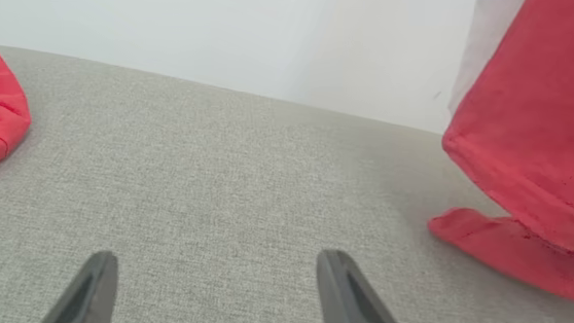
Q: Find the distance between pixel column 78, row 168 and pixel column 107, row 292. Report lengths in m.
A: 0.209 meters
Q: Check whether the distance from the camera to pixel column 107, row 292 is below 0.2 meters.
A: Yep
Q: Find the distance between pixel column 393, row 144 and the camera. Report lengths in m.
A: 0.433 meters
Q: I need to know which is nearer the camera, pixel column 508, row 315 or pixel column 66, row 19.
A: Pixel column 508, row 315
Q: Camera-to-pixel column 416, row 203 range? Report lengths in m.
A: 0.343 meters
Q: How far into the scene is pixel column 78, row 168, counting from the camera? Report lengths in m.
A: 0.283 meters
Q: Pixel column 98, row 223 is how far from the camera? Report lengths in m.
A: 0.245 meters
